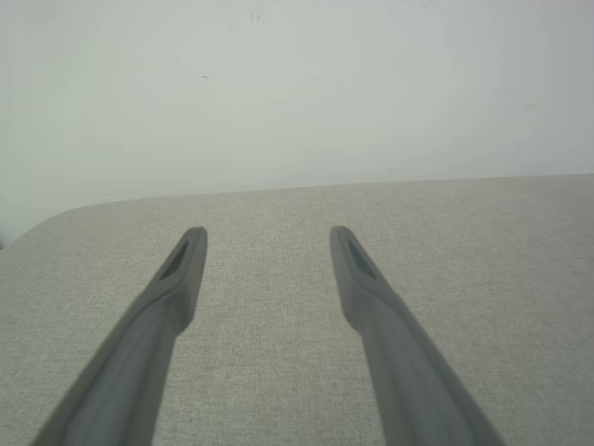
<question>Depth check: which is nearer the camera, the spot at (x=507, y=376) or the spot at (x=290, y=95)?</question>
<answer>The spot at (x=507, y=376).</answer>
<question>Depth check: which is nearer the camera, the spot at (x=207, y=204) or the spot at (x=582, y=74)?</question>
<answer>The spot at (x=207, y=204).</answer>
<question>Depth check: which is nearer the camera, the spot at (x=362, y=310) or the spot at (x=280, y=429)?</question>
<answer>The spot at (x=362, y=310).</answer>
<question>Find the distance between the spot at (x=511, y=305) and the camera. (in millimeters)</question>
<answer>261 mm.</answer>
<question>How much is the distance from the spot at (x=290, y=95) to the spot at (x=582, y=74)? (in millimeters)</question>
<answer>588 mm.</answer>
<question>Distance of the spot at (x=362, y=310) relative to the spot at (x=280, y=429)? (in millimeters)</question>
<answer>157 mm.</answer>
